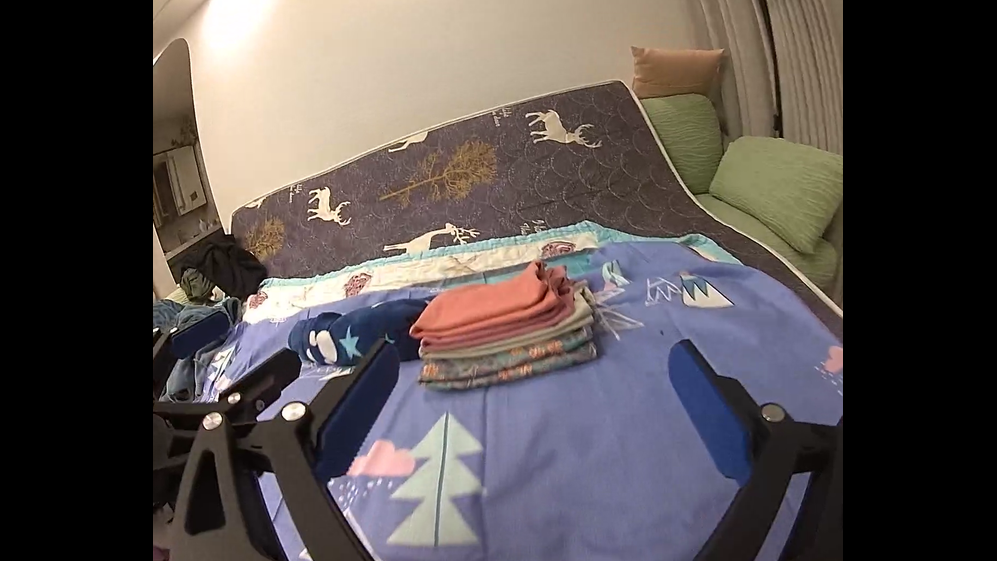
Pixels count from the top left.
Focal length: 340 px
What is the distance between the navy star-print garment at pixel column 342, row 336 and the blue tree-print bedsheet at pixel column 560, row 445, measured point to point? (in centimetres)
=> Taking depth into account, the navy star-print garment at pixel column 342, row 336 and the blue tree-print bedsheet at pixel column 560, row 445 are 41.9 cm apart.
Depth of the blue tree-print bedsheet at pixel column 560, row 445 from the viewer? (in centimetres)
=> The z-distance from the camera to the blue tree-print bedsheet at pixel column 560, row 445 is 28.6 cm.
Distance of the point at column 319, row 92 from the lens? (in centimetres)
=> Along the camera's viewing axis, the point at column 319, row 92 is 120.2 cm out.
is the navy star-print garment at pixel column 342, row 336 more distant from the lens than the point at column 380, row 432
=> yes
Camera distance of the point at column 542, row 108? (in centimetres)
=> In camera coordinates, the point at column 542, row 108 has a depth of 111.7 cm.
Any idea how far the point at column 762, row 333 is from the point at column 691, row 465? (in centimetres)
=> The estimated distance from the point at column 691, row 465 to the point at column 762, row 333 is 24.6 cm.
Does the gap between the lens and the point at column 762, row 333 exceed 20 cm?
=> yes
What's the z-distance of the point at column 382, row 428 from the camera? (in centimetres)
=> The z-distance from the camera to the point at column 382, row 428 is 35.5 cm.
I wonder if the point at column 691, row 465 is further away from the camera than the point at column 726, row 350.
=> no
